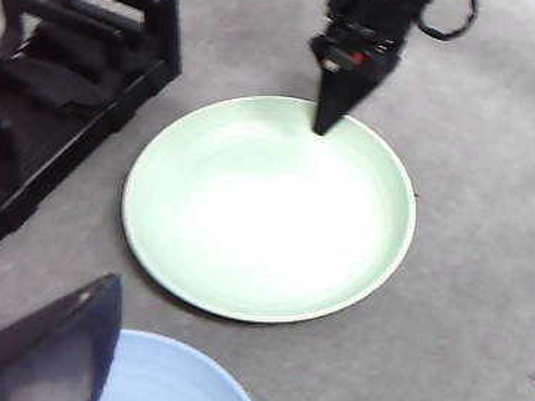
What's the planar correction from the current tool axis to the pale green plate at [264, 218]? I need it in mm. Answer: 61 mm to the left, 140 mm down.
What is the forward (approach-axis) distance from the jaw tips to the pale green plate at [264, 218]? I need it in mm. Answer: Approximately 323 mm.
